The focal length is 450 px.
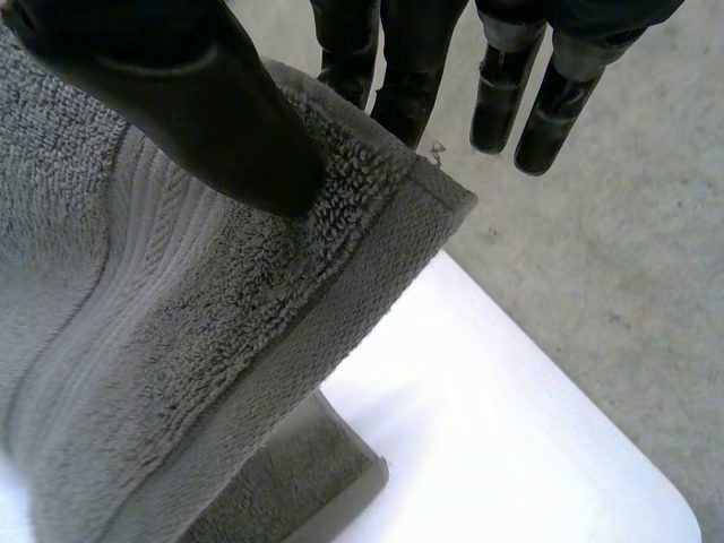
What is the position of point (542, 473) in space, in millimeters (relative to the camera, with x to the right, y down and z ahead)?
(193, 216, 464)

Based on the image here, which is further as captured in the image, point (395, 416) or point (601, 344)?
point (601, 344)

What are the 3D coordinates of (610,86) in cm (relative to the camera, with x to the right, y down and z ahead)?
(32.7, -23.5, 57.2)

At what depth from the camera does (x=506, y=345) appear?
0.610 meters

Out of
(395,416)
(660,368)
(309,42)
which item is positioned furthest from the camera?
(309,42)

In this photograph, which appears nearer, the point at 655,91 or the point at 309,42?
the point at 655,91

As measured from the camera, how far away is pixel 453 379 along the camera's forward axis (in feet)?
1.634

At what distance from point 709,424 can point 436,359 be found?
0.368m

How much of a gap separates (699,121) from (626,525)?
467 millimetres

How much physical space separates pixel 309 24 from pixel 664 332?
0.784 meters

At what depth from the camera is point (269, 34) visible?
2.972 feet

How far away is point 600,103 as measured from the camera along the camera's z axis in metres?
0.581

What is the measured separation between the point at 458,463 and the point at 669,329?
0.350 metres

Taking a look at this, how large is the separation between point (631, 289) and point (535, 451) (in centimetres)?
26.2

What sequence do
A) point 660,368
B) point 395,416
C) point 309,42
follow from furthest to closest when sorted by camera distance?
point 309,42 → point 660,368 → point 395,416

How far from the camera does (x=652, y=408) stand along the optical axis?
0.588 metres

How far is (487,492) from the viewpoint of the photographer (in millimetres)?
421

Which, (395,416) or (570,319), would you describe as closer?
(395,416)

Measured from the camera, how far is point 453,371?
0.507m

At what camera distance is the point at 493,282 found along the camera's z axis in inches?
27.35

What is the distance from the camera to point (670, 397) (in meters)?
0.574

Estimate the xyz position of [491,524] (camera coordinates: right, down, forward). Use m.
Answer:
(0.121, 0.233, 0.401)

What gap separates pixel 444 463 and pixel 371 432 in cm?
8.2
